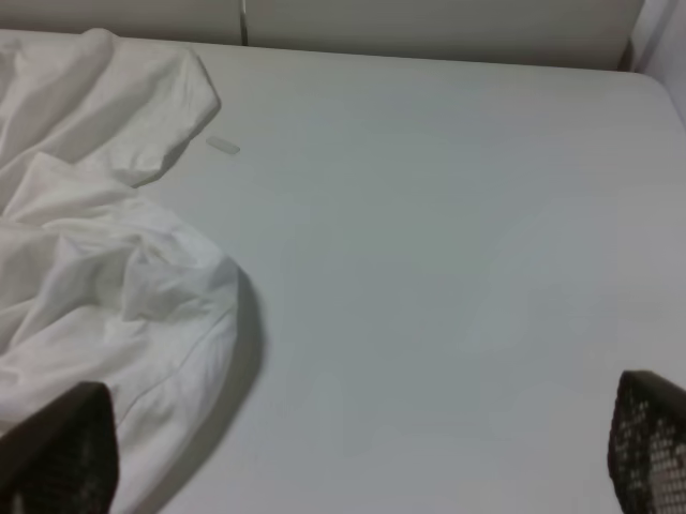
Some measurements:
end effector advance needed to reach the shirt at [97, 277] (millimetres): 284
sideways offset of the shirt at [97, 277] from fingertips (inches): 6.3 left
